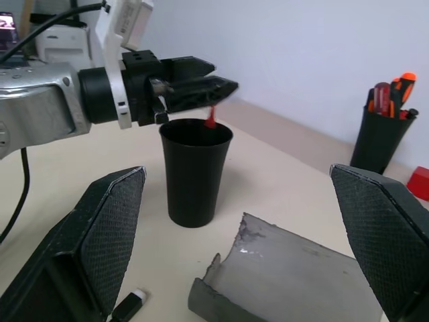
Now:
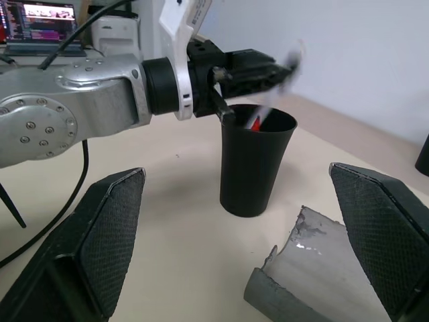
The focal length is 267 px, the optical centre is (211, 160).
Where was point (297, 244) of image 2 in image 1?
[241, 249]
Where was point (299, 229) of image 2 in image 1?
[242, 234]
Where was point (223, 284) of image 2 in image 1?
[169, 296]
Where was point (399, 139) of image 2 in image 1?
[337, 140]
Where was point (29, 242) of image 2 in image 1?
out of view
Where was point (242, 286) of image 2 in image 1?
[188, 296]
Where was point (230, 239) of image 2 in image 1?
[177, 251]
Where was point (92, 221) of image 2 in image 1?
on the gripper
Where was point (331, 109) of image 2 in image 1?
[277, 114]
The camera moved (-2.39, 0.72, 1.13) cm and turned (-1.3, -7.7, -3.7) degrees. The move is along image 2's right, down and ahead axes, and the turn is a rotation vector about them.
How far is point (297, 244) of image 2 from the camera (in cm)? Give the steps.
Match in image 1: (241, 249)
Lens distortion: small
Without the rotation = (241, 249) rotated by (1.3, 7.7, 3.7) degrees = (272, 247)
Shift in x = 272 - 297 = -25 px
Pixels from centre = 272 - 211 = 61 px
Depth = (focal length · move right - pixels from centre · move ahead) / shift = (267 · (-2.39) - 61 · 1.13) / (-25) = (-638.13 - 68.93) / (-25) = -707.06 / (-25) = 28.3 cm
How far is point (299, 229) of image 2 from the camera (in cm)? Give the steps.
Match in image 1: (242, 234)
Lens distortion: small
Without the rotation = (242, 234) rotated by (1.3, 7.7, 3.7) degrees = (274, 232)
Shift in x = 274 - 299 = -25 px
Pixels from centre = 274 - 211 = 63 px
Depth = (focal length · move right - pixels from centre · move ahead) / shift = (267 · (-2.39) - 63 · 1.13) / (-25) = (-638.13 - 71.19) / (-25) = -709.32 / (-25) = 28.4 cm
